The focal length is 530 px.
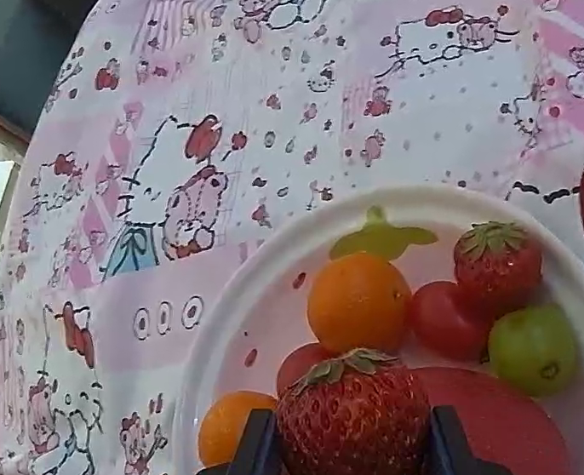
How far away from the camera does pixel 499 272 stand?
166 mm

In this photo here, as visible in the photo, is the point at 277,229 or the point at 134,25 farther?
the point at 134,25

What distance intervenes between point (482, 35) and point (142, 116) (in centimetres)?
27.0

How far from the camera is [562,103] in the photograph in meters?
0.190

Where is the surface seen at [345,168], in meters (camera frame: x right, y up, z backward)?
(0.026, 0.034, -0.259)

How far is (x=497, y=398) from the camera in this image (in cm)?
13.4

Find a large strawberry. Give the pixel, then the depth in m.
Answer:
(356, 449), 0.099 m

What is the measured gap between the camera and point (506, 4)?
0.241 metres

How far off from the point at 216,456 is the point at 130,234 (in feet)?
0.562

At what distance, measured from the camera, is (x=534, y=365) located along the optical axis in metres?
0.149

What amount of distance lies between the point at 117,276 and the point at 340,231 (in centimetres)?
16.1

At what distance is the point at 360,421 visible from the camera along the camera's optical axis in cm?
10.0

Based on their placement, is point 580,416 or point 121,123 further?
point 121,123

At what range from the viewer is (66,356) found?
1.111 feet

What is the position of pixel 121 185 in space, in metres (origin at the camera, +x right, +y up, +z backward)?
(-0.128, 0.040, -0.378)

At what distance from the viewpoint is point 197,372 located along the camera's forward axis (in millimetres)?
250

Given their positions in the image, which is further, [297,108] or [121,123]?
[121,123]

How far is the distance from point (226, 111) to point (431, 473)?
0.964ft
